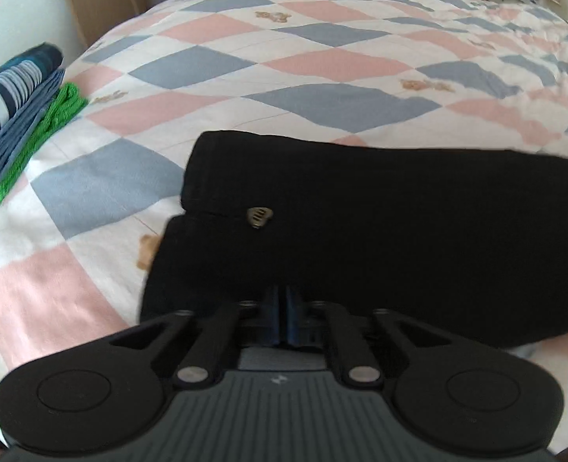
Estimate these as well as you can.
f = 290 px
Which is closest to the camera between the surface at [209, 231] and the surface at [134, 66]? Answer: That would be the surface at [209, 231].
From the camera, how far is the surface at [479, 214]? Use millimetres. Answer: It's 180 mm away.
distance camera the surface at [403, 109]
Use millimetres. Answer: Maybe 282 mm.
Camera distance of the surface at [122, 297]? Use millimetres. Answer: Estimated at 156 mm.
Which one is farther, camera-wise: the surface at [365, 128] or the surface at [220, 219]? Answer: The surface at [365, 128] is further.
